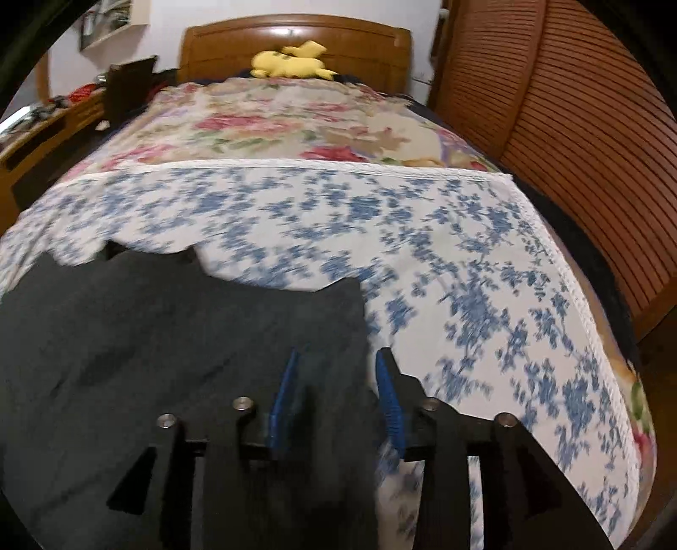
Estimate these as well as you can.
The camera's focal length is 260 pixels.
Given the surface at (542, 345) and the surface at (392, 130), return the one closer to the camera. Return JSON. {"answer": "surface at (542, 345)"}
Which object has the greater depth, the surface at (399, 136) or the surface at (372, 65)? Return JSON. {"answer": "surface at (372, 65)"}
How far is the surface at (399, 136) located from the surface at (372, 65) (centimeters)? Return JSON. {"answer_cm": 109.0}
What is the range offset of the surface at (445, 134) behind the surface at (197, 279) (centimeters)? Return JSON. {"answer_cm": 31.3}
please estimate depth for the surface at (485, 94)
Give it in centimeters. Return JSON. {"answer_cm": 63.1}
